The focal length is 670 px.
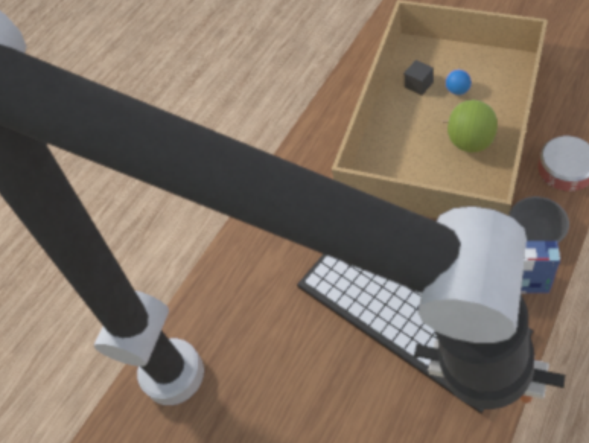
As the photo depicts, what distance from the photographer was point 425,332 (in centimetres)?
88.4

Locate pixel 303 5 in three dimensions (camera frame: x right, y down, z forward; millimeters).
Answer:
(31, -771, 2358)

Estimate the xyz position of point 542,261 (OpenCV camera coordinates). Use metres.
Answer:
(0.313, 0.051, 0.828)

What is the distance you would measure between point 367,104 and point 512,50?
0.295 m

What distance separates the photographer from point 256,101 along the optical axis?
2.144 meters

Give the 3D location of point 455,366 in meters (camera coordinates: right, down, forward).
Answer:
(0.121, 0.108, 0.501)

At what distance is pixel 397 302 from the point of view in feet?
2.996

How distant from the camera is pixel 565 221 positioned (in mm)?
925

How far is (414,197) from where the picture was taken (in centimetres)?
96.3

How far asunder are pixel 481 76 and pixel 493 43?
0.078 m

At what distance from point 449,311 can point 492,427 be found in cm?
48.6

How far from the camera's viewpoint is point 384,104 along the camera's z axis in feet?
3.678

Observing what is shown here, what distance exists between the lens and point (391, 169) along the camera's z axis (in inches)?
41.23

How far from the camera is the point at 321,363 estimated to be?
905 millimetres

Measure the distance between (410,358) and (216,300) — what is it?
288 millimetres

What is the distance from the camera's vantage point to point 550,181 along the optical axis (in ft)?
3.206
